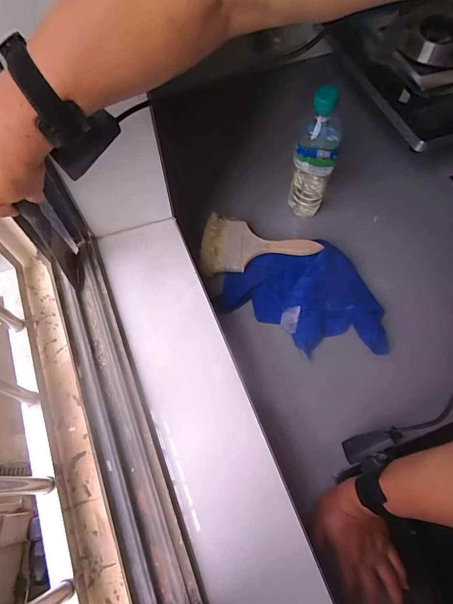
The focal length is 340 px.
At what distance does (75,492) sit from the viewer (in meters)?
0.411

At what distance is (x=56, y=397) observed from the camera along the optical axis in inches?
18.65

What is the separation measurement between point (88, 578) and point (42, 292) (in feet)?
1.342

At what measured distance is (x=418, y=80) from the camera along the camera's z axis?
0.704 m

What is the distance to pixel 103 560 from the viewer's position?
0.375 meters

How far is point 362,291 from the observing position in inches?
23.14

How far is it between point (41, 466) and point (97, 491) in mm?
76

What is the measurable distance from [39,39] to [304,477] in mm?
557

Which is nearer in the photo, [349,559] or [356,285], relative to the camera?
[349,559]

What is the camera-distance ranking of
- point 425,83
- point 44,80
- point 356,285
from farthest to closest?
1. point 425,83
2. point 356,285
3. point 44,80

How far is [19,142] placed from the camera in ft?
0.986

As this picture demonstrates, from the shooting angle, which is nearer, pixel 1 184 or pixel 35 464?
pixel 1 184

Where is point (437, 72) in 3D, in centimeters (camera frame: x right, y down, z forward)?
(39.4, -42.0, 69.3)

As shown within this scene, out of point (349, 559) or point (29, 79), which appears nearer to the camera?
point (29, 79)

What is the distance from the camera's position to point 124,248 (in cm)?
53.6

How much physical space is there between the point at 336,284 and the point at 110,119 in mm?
414

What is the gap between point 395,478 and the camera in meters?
0.363

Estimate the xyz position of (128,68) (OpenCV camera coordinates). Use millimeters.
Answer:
(-75, -175, 282)

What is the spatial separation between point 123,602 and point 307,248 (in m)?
0.564

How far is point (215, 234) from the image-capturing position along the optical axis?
631mm

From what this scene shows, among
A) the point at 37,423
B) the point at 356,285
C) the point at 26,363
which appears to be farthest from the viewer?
the point at 356,285

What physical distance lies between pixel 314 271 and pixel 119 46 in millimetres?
433

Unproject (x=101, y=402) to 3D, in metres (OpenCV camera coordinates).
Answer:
(-0.169, 0.138, 0.450)
